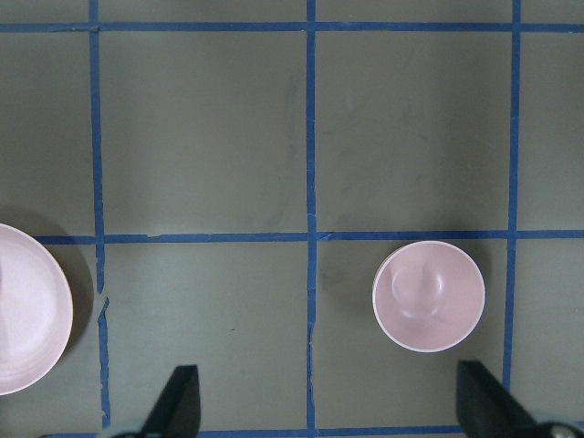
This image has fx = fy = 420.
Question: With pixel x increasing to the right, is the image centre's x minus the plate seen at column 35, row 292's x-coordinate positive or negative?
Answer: positive

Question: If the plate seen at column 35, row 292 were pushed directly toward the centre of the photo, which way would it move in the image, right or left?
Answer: right

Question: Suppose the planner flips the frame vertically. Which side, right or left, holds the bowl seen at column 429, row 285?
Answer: right

